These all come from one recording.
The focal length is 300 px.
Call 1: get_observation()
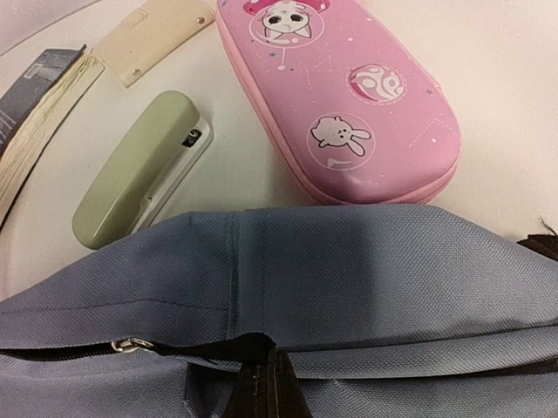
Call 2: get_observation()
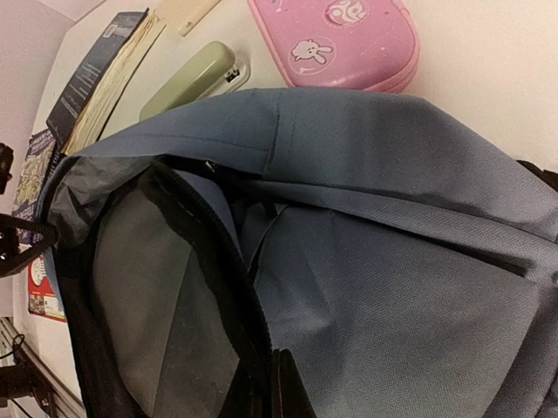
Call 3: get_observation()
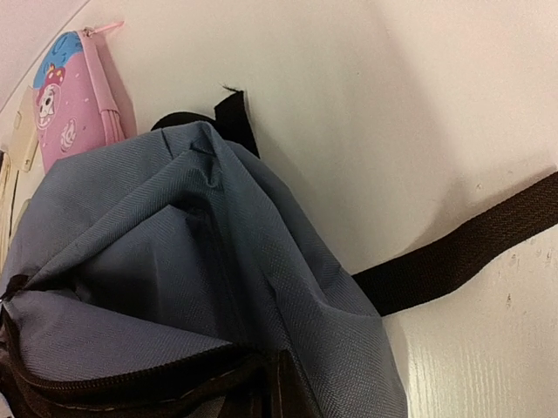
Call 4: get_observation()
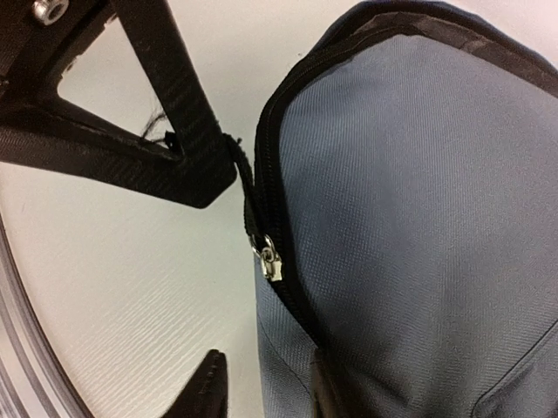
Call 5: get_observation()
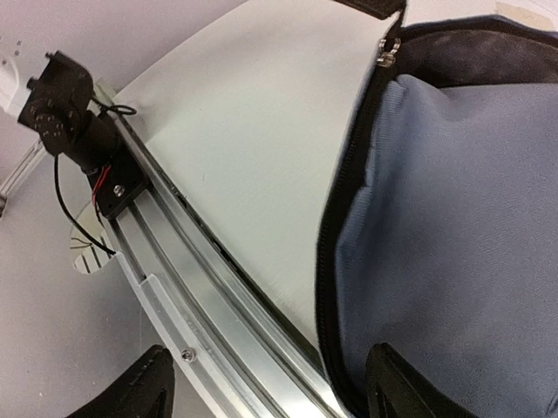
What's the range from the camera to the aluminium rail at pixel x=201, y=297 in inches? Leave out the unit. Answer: 9.8
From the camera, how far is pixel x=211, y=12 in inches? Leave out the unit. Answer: 19.2
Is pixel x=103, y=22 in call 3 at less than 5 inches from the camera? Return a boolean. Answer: false
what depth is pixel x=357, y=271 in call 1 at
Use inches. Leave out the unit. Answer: 4.7
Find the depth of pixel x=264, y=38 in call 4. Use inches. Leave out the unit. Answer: 11.2
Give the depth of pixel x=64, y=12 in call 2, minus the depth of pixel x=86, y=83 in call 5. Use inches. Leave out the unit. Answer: 9.3
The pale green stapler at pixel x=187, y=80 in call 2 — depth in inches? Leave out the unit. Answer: 8.7
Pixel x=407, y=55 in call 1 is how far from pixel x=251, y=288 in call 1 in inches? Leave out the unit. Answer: 6.0
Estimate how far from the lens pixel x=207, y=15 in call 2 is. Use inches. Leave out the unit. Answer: 11.1
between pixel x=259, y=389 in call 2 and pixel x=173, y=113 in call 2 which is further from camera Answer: pixel x=173, y=113 in call 2
